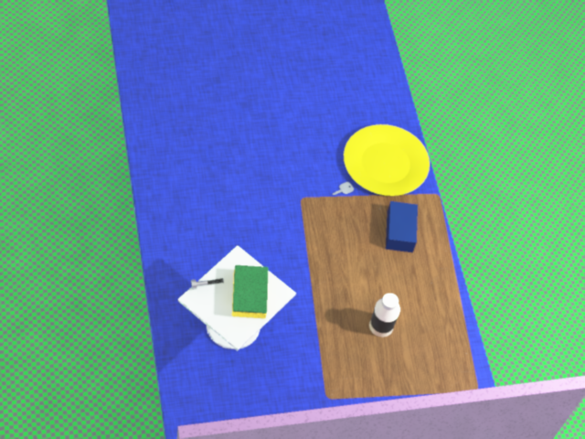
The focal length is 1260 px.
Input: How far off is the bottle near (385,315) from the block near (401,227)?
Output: around 0.24 metres
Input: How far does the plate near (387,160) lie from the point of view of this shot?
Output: around 2.70 metres
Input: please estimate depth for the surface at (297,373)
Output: around 2.41 metres
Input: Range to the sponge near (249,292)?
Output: around 2.33 metres
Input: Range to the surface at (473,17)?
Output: around 4.13 metres
